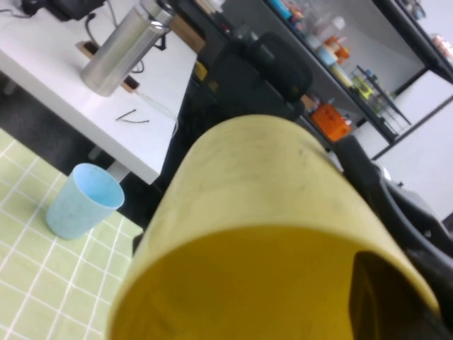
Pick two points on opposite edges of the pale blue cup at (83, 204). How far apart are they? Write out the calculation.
Actual size ~ 8.7 cm
Endpoints: (63, 185), (100, 221)
Size in pixels = sqrt((100 - 63)**2 + (221 - 185)**2) = 52 px
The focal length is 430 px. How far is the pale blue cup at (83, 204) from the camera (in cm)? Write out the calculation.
Depth = focal length * actual size / size in pixels = 430 * 8.7 / 52 = 71.9 cm
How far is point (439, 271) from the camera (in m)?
0.099
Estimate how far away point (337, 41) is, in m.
2.996
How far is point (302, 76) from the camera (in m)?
2.108
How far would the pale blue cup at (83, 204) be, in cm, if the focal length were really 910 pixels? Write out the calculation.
Depth = focal length * actual size / size in pixels = 910 * 8.7 / 52 = 152.2 cm
